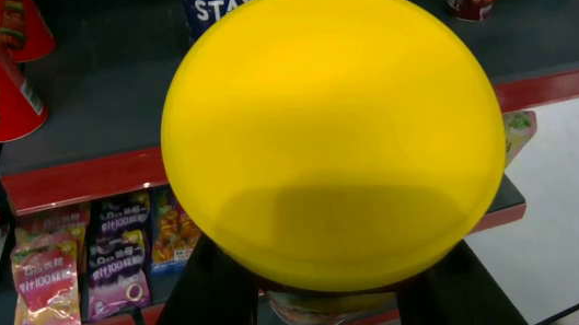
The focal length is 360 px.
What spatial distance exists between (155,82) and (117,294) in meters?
0.45

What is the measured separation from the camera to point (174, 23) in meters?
0.53

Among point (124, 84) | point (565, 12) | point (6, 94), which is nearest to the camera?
point (6, 94)

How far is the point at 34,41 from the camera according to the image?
46.1 cm

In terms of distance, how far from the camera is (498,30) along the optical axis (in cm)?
51.5

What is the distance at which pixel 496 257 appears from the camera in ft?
4.21

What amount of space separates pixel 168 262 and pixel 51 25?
436mm

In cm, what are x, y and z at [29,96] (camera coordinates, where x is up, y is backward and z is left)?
(6.6, -37.2, 26.4)

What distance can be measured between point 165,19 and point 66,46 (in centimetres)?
13.7

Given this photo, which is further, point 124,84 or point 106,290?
point 106,290

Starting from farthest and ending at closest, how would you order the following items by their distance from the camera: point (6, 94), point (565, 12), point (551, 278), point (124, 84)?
point (551, 278) → point (565, 12) → point (124, 84) → point (6, 94)

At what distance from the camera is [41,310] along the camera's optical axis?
655mm

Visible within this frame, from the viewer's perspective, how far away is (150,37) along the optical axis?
0.50m

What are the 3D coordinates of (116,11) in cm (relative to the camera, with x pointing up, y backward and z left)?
(22.4, -54.6, 25.6)

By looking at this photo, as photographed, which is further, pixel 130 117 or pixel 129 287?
pixel 129 287

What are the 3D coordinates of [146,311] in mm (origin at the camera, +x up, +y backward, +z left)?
(-281, -668, 269)

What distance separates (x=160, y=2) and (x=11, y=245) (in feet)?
1.94

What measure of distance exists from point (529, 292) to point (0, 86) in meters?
1.53

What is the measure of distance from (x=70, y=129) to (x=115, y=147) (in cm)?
6.2

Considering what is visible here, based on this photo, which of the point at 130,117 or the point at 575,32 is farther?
the point at 575,32

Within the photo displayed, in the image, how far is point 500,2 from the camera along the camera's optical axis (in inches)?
22.39

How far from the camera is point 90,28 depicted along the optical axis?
516 millimetres

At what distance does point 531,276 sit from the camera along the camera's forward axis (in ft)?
4.09
